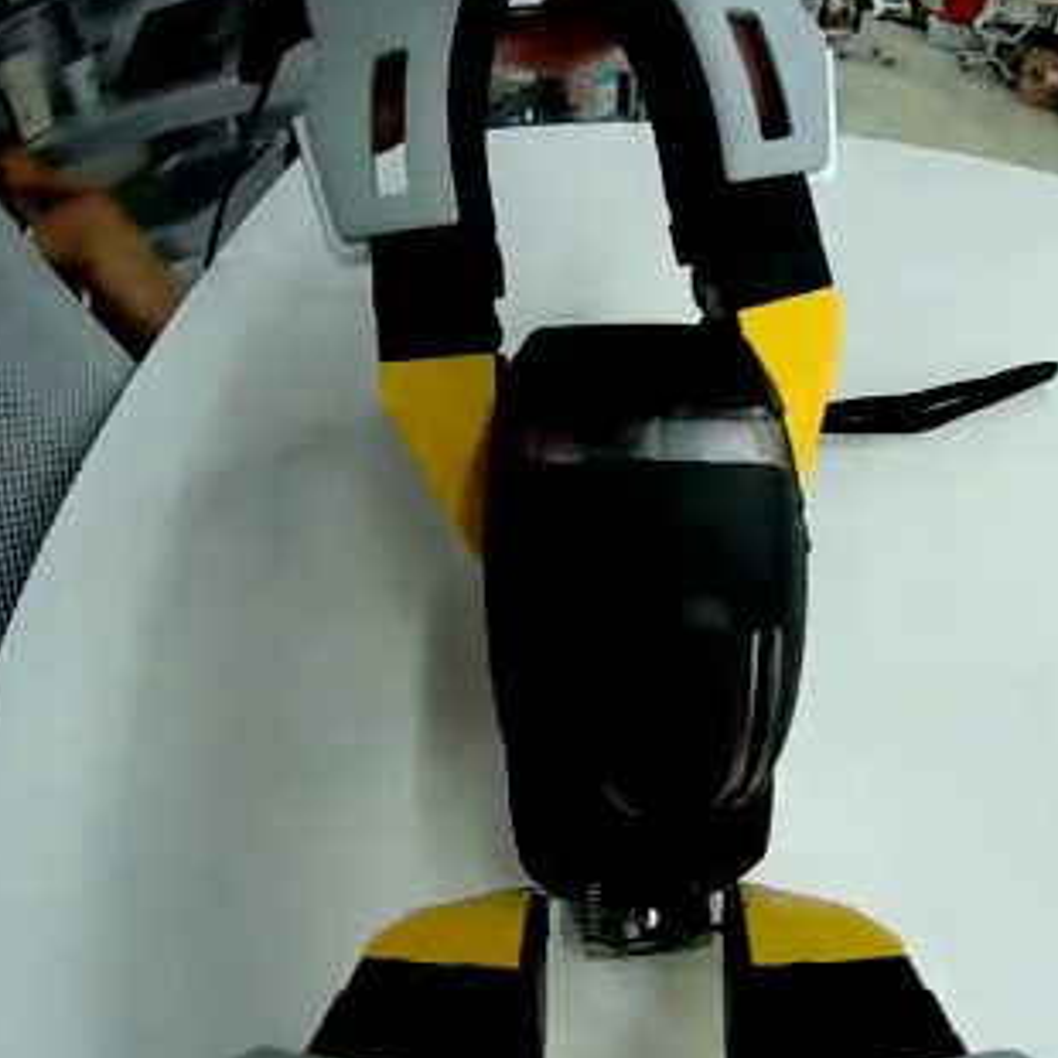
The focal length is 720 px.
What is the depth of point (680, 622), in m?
0.09
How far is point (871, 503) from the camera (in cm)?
19.8
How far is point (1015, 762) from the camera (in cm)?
14.9
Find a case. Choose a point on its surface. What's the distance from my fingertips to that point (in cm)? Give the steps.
Where the fingertips would meet: pixel (659, 880), depth ≈ 12.5 cm
Case: pixel (636, 633), depth ≈ 8.8 cm
Ahead = object depth - fingertip depth = 8.8 - 12.5 = -3.7 cm
Right of the fingertips ≈ -0.4 cm
Down from the fingertips ≈ -5.2 cm
Straight-line distance = sqrt(ahead^2 + right^2 + down^2) = sqrt((-3.7)^2 + (-0.4)^2 + (-5.2)^2) = 6.4 cm
